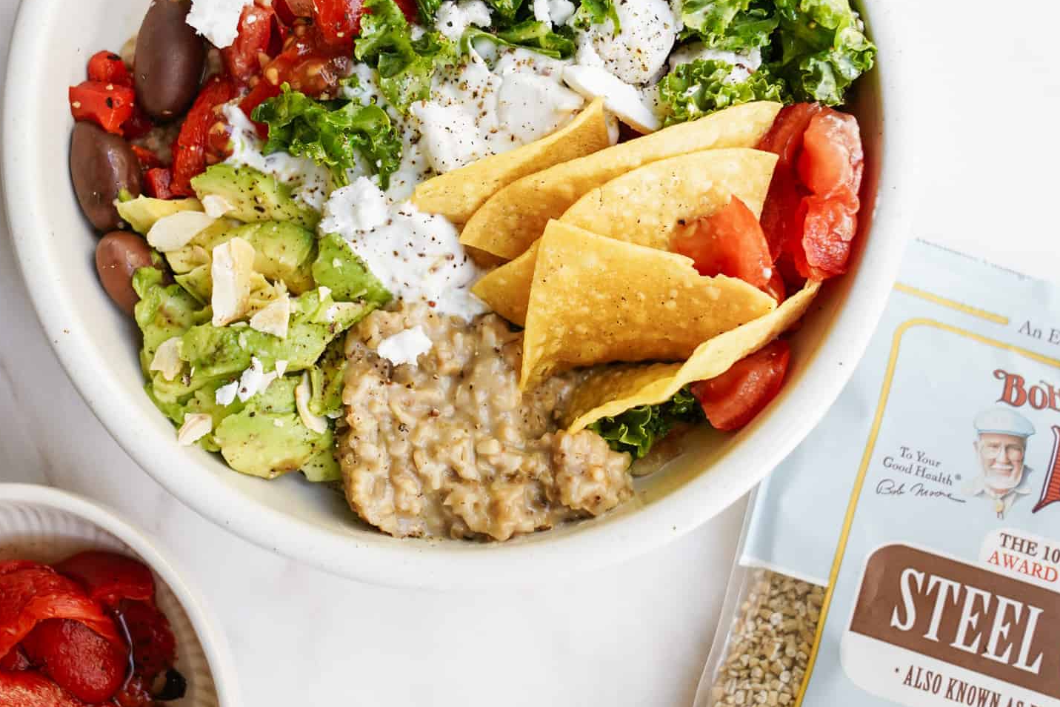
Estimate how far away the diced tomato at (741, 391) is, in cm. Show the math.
Edge pixels: (697, 399), (790, 349)
Physical size ≈ 2.3 cm
Size in the image = sqrt((790 - 697)^2 + (399 - 349)^2) = 106 px
Focal length ≈ 1900 px
Distance = focal length * physical size / size in the image = 1900 * 2.3 / 106 = 41.2 cm
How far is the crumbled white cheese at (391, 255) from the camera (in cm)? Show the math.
Edge pixels: (321, 219), (480, 304)
Physical size ≈ 4.0 cm
Size in the image = sqrt((480 - 321)^2 + (304 - 219)^2) = 180 px
Distance = focal length * physical size / size in the image = 1900 * 4.0 / 180 = 42.2 cm
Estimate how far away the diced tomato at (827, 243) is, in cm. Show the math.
Edge pixels: (815, 195), (815, 282)
Physical size ≈ 1.9 cm
Size in the image = 282 - 195 = 87 px
Distance = focal length * physical size / size in the image = 1900 * 1.9 / 87 = 41.5 cm
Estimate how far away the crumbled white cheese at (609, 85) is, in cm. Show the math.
Edge pixels: (578, 44), (657, 126)
Physical size ≈ 2.5 cm
Size in the image = sqrt((657 - 578)^2 + (126 - 44)^2) = 114 px
Distance = focal length * physical size / size in the image = 1900 * 2.5 / 114 = 41.7 cm
